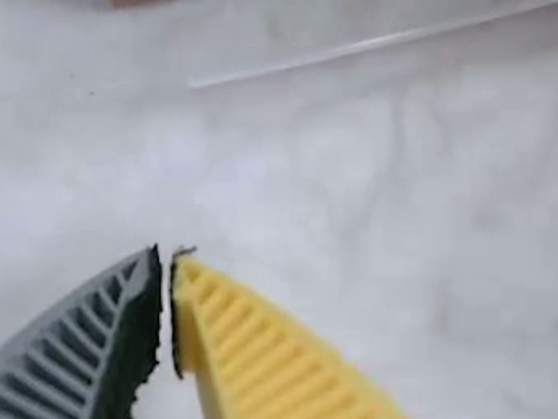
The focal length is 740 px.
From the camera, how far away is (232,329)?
118mm

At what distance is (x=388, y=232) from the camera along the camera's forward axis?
0.738 feet

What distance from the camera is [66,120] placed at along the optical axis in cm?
23.1

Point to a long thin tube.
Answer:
(424, 35)

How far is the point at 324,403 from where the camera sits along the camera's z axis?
10.1 cm

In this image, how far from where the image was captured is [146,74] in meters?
0.235

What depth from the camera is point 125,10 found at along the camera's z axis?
0.784 ft
